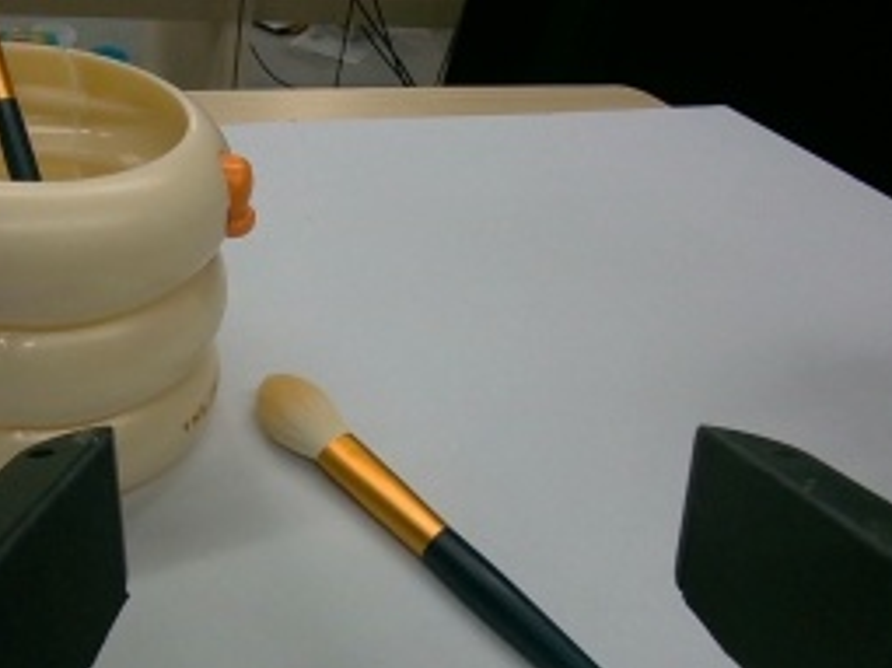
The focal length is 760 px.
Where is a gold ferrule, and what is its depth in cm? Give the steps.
Position in the image: (351, 463)
Endpoints: (328, 444), (431, 539)
Size in pixels = √((431 − 328)² + (539 − 444)²) = 140 px
True size ≈ 4.5 cm
Depth = focal length × true size ÷ size in pixels = 760 × 4.5 ÷ 140 = 24.4 cm
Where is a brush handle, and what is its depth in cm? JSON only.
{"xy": [484, 589], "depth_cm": 21.5}
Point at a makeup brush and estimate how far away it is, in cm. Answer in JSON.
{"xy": [299, 417], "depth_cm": 24.7}
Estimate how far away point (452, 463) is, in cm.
26.5
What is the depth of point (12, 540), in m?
0.072
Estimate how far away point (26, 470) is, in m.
0.087
